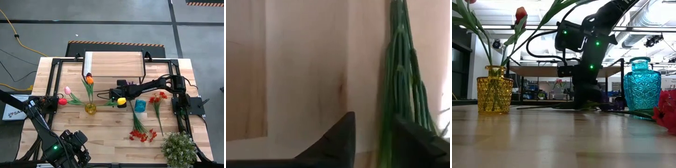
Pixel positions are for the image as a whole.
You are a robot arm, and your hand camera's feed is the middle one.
Pixel column 383, row 18: how much farther than pixel column 288, row 15? Report lengths in centimetres. No need to be exact.
2 cm.
distance from camera to pixel column 263, row 132? Report lengths in centimetres. No need to be exact.
10 cm.
Of pixel column 254, row 154 and pixel column 433, row 129, which has the smaller depth?
Pixel column 254, row 154.
Say the depth of pixel column 231, row 153. Report lengths in centimetres. No need to be exact.
9 cm.
Can you tell how far pixel column 438, row 59 is from the camera? Report lengths in centimetres. No need to be exact.
14 cm.
